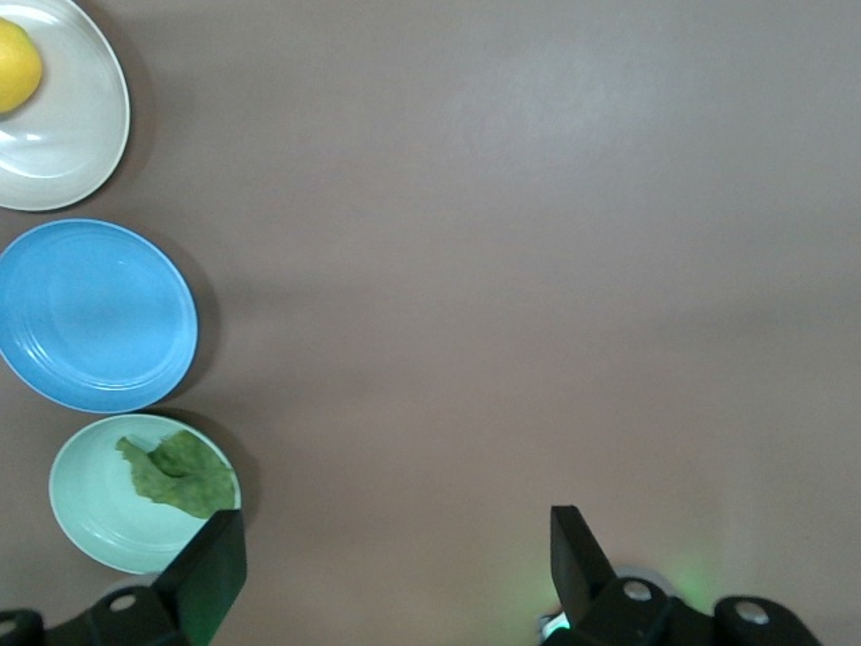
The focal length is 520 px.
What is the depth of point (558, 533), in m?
0.137
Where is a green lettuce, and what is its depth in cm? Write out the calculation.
Pixel: (180, 474)
Opposite edges: (115, 446), (234, 489)
Span in the image = sqrt((234 - 115)**2 + (489 - 446)**2) = 127 px
Actual span ~ 13.4 cm
Distance = focal length * actual span / span in the image = 520 * 13.4 / 127 = 54.9 cm
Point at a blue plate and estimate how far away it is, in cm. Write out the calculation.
Pixel: (97, 308)
Opposite edges: (98, 221), (98, 412)
Span in the image = 412 - 221 = 191 px
Actual span ~ 19.6 cm
Distance = focal length * actual span / span in the image = 520 * 19.6 / 191 = 53.4 cm
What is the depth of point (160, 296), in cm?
52.5
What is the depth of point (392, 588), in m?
0.644
